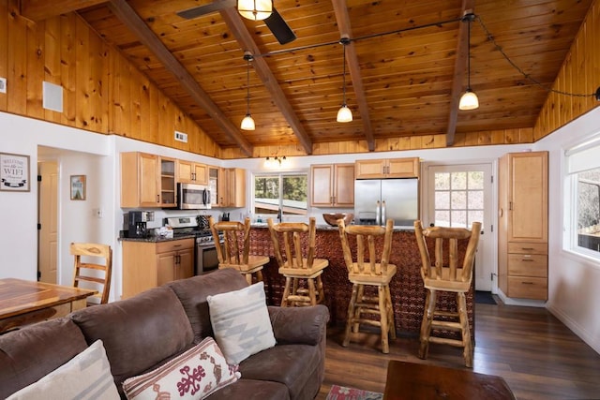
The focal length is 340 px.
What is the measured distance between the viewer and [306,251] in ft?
11.9

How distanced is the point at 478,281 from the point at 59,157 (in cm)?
646

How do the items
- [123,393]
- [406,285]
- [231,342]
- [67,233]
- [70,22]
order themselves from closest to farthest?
[123,393], [231,342], [406,285], [70,22], [67,233]

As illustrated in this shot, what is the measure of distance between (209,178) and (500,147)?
4726 millimetres

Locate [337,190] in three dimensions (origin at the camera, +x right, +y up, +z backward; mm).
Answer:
(632, 160, -5750)

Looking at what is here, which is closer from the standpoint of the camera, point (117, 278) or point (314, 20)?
point (314, 20)

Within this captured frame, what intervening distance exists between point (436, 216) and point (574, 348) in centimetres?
256

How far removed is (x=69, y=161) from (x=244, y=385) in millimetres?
4449

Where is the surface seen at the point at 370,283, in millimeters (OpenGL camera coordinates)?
(612, -721, -2912)

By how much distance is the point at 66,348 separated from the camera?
1.30m

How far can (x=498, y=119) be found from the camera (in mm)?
4848

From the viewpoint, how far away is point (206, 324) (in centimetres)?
203

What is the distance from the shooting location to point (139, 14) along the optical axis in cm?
391

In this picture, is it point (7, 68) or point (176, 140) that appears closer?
point (7, 68)

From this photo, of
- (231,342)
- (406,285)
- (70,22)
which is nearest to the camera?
(231,342)

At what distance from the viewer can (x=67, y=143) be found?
395 cm

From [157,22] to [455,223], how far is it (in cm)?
501

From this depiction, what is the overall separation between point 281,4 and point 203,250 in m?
3.39

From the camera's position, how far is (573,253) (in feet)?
11.7

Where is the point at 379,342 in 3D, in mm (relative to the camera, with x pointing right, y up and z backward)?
(753, -1355, -3203)

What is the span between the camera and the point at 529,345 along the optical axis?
3.15 m

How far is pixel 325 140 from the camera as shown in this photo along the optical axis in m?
5.98

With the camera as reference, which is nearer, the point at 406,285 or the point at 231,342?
the point at 231,342
